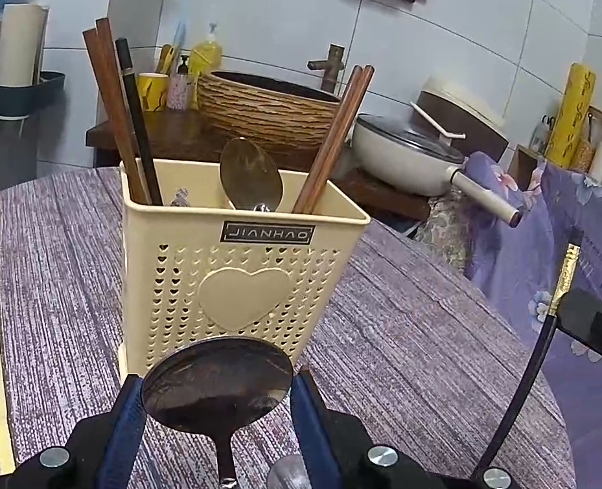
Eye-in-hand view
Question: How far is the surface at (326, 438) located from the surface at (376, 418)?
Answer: ~24.5 cm

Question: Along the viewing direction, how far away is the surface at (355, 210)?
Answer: ~25.0 cm

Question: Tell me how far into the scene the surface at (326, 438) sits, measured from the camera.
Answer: ~8.5 cm

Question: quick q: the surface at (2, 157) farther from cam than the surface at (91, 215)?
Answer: yes

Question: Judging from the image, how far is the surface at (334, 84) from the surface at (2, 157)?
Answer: ~89.9 cm

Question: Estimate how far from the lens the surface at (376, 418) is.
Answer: ~30.2 cm

